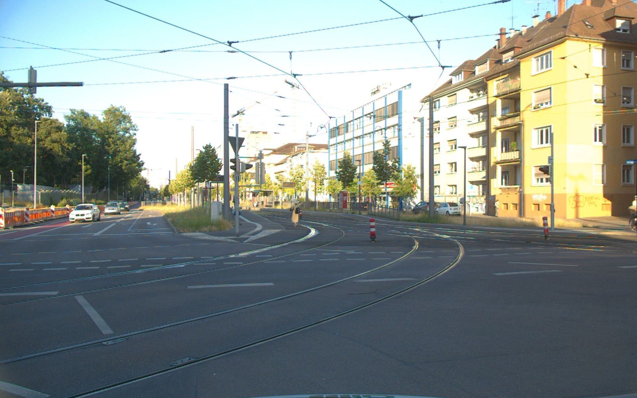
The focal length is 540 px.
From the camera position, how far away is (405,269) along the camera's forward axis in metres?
11.8

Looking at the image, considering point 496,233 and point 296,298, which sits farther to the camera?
point 496,233

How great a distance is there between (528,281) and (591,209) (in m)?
42.0

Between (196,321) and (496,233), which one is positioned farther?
(496,233)

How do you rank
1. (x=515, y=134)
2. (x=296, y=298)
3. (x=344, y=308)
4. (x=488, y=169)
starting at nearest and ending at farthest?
(x=344, y=308), (x=296, y=298), (x=515, y=134), (x=488, y=169)

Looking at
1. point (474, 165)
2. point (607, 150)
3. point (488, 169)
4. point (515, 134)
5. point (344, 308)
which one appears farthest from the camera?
point (474, 165)

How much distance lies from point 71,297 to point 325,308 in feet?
14.0

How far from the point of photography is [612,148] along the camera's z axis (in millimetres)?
47528

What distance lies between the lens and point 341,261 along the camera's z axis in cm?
1322

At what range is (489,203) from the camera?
6097 centimetres

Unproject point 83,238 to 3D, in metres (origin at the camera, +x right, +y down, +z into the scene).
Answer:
(-10.70, 1.81, 23.80)

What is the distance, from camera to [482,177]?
62.4 metres

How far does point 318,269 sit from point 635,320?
21.4 ft

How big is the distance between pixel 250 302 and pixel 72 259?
347 inches

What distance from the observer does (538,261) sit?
12.6 m

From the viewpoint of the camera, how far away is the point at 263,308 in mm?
7583

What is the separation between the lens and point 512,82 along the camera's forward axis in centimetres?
5302

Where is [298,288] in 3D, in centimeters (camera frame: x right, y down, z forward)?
(-44, 154, 935)

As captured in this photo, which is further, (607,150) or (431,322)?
(607,150)

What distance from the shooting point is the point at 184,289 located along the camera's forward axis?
9.22 m

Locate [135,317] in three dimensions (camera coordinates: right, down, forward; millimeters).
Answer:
(-2499, 1533, 7095)

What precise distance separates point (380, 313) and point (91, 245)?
15414 mm

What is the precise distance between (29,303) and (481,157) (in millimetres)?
60997
